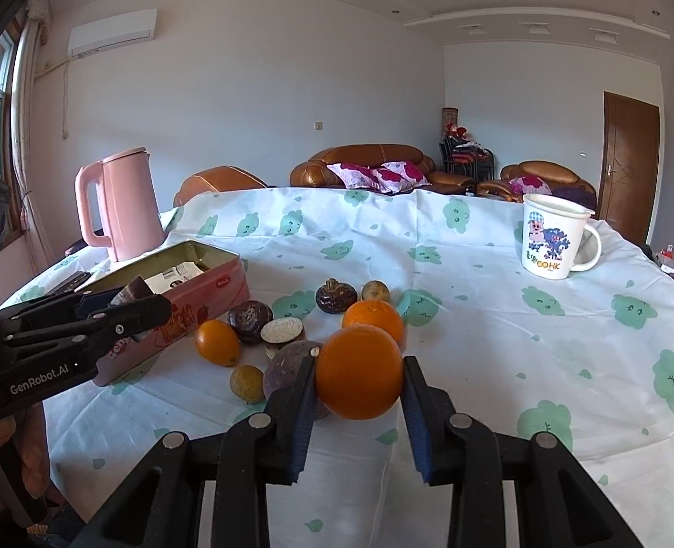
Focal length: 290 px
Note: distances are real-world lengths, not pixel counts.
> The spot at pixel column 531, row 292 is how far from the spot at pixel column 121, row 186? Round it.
69 centimeters
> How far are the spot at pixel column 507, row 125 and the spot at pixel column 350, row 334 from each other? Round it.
469 centimeters
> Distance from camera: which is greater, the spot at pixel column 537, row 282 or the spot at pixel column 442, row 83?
the spot at pixel column 442, row 83
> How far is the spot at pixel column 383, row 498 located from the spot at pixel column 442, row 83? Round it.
531 centimeters
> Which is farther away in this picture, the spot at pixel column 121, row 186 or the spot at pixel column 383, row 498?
the spot at pixel column 121, row 186
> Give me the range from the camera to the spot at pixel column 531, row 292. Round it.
28 centimeters
